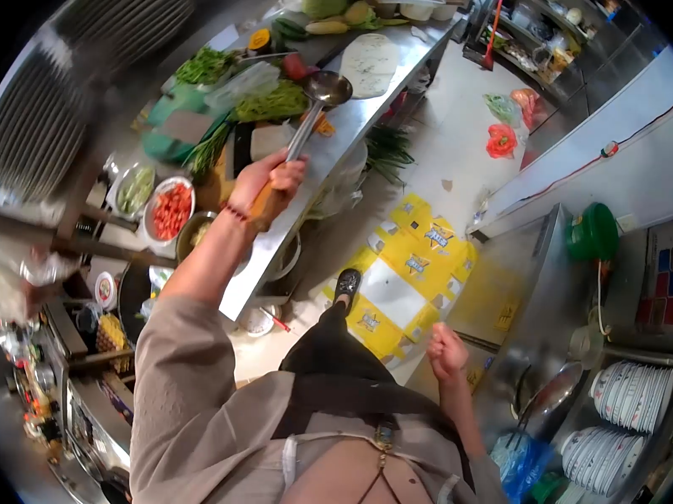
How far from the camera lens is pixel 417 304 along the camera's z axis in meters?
1.44

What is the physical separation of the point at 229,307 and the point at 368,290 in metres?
0.94

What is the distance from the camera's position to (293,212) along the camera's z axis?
70.6 cm

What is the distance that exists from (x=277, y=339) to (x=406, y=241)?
977 mm

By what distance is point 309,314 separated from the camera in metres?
1.57

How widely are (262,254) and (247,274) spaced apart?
70 millimetres

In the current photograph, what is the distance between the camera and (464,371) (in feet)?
1.29

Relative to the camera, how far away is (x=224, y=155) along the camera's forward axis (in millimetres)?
687

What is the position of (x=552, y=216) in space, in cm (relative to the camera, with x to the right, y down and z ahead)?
(82.3, -15.1, 73.0)

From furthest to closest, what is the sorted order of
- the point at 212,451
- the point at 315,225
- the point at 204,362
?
1. the point at 315,225
2. the point at 204,362
3. the point at 212,451

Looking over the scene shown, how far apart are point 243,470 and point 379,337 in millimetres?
1339

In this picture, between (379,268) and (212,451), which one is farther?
(379,268)

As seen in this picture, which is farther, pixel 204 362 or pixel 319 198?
pixel 319 198

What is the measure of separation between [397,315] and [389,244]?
0.42m

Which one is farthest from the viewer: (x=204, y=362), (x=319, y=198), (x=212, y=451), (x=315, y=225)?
(x=315, y=225)

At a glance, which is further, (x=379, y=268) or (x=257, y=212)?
(x=379, y=268)

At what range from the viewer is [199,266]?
29.7 centimetres

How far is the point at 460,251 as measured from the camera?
153.6cm

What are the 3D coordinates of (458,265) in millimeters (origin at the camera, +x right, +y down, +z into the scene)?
(766, 77, 1508)

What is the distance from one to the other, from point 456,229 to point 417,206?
0.31m

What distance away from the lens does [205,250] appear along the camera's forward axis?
30.1cm

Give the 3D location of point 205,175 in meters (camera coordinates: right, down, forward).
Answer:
(-0.401, -0.239, 0.699)

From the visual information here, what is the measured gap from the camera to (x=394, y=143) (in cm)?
142.7
